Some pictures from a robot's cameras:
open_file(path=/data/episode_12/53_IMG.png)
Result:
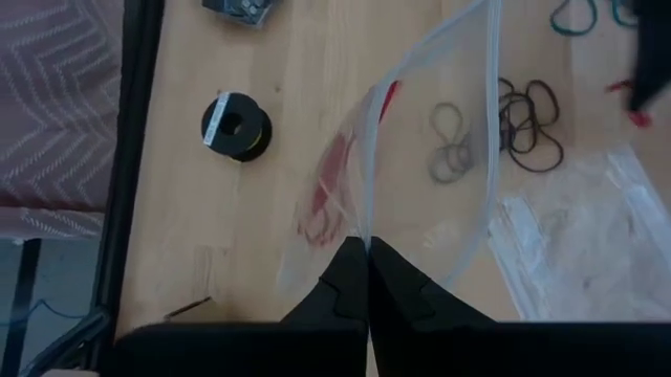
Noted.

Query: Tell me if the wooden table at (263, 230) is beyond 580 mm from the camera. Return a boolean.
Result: False
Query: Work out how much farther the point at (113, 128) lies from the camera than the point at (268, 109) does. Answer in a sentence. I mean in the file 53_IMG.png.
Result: The difference in camera distance, the point at (113, 128) minus the point at (268, 109), is 731 mm.
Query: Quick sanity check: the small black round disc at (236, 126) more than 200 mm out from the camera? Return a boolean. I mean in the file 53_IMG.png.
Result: True
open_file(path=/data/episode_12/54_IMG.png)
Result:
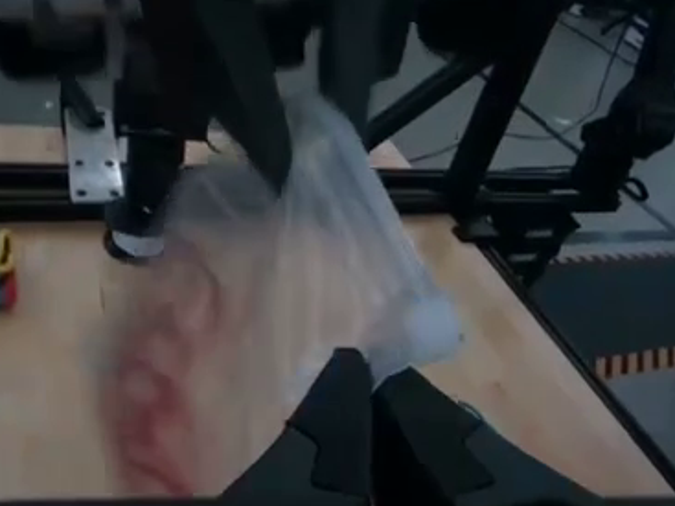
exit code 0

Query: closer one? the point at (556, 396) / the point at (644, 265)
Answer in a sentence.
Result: Of the two, the point at (556, 396) and the point at (644, 265), the one nearest the camera is the point at (556, 396).
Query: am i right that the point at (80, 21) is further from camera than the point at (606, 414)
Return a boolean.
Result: False
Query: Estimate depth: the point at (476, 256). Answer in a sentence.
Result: From the viewpoint of this photo, the point at (476, 256) is 689 mm away.
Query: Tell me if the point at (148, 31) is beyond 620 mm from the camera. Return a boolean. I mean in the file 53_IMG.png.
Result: False
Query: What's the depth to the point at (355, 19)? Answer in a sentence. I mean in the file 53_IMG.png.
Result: The camera's distance to the point at (355, 19) comes out to 383 mm.
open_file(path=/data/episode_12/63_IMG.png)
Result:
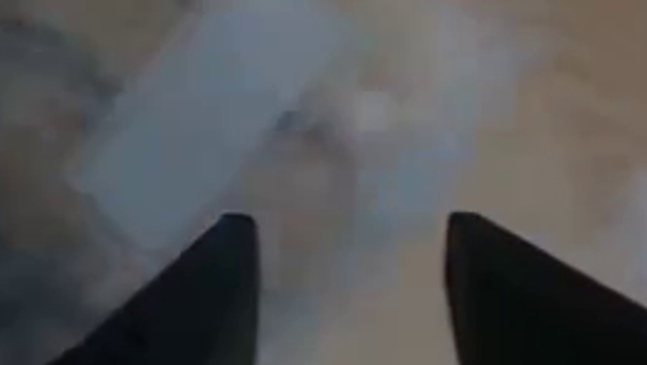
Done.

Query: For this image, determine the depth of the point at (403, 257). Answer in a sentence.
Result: The photo places the point at (403, 257) at a depth of 164 mm.
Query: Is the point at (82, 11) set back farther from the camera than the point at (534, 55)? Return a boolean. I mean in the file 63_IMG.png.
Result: False
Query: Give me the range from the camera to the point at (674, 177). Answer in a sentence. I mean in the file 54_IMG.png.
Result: The camera is separated from the point at (674, 177) by 2925 mm.
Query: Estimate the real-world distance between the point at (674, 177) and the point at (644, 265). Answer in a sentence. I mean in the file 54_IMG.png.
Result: As the crow flies, the point at (674, 177) to the point at (644, 265) is 1026 mm.
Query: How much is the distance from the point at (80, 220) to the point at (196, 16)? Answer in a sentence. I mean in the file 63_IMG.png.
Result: As the crow flies, the point at (80, 220) to the point at (196, 16) is 41 mm.
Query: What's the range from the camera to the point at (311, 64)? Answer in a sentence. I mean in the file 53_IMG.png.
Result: Seen from the camera, the point at (311, 64) lies at a depth of 383 mm.
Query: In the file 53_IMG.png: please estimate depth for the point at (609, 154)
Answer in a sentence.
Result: The distance from the camera to the point at (609, 154) is 323 mm.
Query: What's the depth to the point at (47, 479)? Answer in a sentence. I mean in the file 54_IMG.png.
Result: The distance between the lens and the point at (47, 479) is 362 mm.
